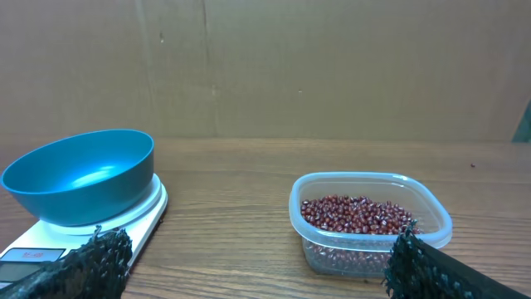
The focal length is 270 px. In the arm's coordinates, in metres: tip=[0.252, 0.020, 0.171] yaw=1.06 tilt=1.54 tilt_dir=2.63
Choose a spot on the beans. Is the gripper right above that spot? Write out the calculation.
Beans: at (357, 213)
Going straight down, the gripper lands: below the image
Gap right in the image ≈ 0.105 m
Gap up in the image ≈ 0.177 m
Image right, in the arm's axes = (cos(yaw), sin(yaw)) = (cos(1.06), sin(1.06)) = (0.489, 0.872)
Image up, in the arm's axes = (-sin(yaw), cos(yaw)) = (-0.872, 0.489)
Move = gap right * image right + gap up * image up = 0.105 * (0.489, 0.872) + 0.177 * (-0.872, 0.489) = (-0.103, 0.178) m
New position = tip + move = (0.252, 0.020) + (-0.103, 0.178) = (0.149, 0.198) m
Distance to move = sqrt((-0.103)^2 + 0.178^2) = 0.206 m
Lined up (within 0.02 m)? 0.206 >= 0.02, so no
